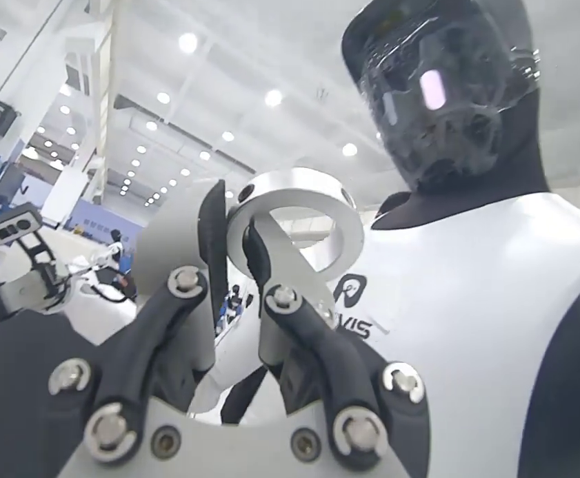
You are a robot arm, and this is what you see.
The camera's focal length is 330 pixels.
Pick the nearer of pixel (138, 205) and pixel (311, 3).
pixel (311, 3)
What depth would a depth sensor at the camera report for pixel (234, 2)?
4.52 m
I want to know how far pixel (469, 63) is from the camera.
0.30 m
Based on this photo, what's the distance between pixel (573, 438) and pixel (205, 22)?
6.07 m
